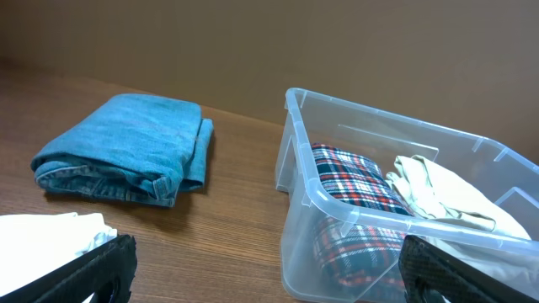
The alignment correction needed for the plaid cloth at (354,257) in the gripper's own frame is 7 cm right and 11 cm down.
Projected onto the approach axis, the distance from the fingertips to the container at (376,134) comes to 35 cm.
Measured against the claw, the container at (376,134) lies right.
The gripper's remaining advance to be level with the plaid cloth at (354,257) is 10 cm.
